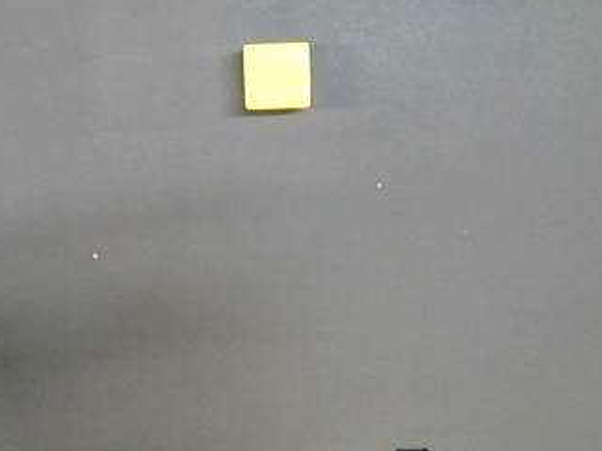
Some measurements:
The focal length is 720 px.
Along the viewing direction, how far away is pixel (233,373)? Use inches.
24.7 inches.
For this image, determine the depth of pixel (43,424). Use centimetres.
62.3 centimetres.
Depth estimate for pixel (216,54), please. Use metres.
0.579 metres.
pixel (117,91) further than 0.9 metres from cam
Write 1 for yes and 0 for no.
0
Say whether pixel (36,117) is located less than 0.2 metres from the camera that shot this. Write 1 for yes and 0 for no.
0
